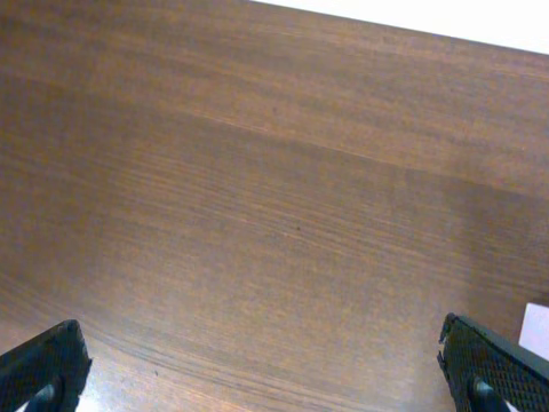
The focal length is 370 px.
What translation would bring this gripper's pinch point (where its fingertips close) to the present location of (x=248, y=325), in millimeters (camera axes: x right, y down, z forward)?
(-24, 90, 290)

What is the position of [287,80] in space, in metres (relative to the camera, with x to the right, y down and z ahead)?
(0.014, -0.139, 0.412)

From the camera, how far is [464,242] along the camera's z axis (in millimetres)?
373

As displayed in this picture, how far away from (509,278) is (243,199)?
0.913 feet

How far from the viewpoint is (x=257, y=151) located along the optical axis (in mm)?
406

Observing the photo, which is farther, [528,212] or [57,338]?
[528,212]

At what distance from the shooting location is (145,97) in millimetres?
427

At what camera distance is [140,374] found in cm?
39.0

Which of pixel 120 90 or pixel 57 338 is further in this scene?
pixel 120 90

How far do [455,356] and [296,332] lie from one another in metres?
0.30

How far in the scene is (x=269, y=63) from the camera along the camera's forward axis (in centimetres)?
41.7

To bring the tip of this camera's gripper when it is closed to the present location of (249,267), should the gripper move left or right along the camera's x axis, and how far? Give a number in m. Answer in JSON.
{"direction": "left", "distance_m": 0.024}

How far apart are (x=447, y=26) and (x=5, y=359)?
0.46 meters

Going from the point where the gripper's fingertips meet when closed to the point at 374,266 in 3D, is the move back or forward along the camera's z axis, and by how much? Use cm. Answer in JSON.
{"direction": "forward", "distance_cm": 28.4}

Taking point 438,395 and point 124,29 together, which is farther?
point 124,29

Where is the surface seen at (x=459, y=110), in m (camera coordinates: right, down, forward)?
(0.193, -0.100, 0.389)

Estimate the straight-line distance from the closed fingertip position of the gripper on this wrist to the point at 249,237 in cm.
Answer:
30.2

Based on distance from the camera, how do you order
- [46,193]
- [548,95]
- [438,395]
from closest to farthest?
1. [438,395]
2. [548,95]
3. [46,193]

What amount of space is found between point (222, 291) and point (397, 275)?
181 millimetres

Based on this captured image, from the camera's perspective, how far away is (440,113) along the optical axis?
0.39 meters

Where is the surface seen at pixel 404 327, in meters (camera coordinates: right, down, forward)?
(0.129, 0.121, 0.369)

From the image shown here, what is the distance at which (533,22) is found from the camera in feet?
1.19

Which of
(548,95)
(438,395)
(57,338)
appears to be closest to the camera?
(57,338)

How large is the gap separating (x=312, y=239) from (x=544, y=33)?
310 mm

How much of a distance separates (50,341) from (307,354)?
12.99 inches

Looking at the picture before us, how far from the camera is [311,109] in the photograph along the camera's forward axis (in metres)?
0.41

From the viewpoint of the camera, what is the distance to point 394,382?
1.196ft
